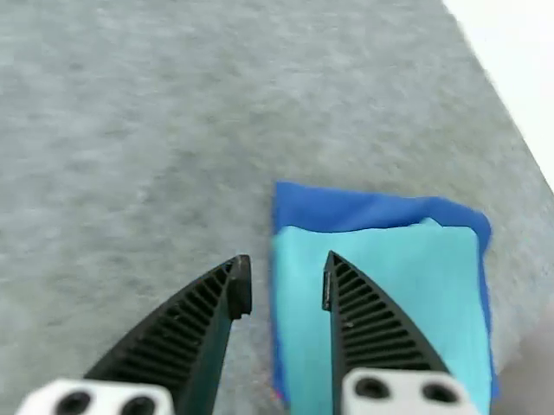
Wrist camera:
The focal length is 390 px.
Tell me the distance from the camera to the folded blue shirt seen at <363, 208>.
=> 32 cm
Tell me the distance from the camera to the spot at <543, 17>.
=> 41 cm
Tell me the distance from the camera to the folded teal shirt seen at <429, 288>.
=> 29 cm
Tell me the distance from the camera to the spot at <311, 57>.
=> 36 cm
Tell me the distance from the camera to the spot at <315, 152>.
=> 33 cm
Tell me the distance from the camera to the spot at <283, 153>.
=> 32 cm
Between the spot at <384, 152> and the spot at <177, 245>, what's closest to the camera?
=> The spot at <177, 245>
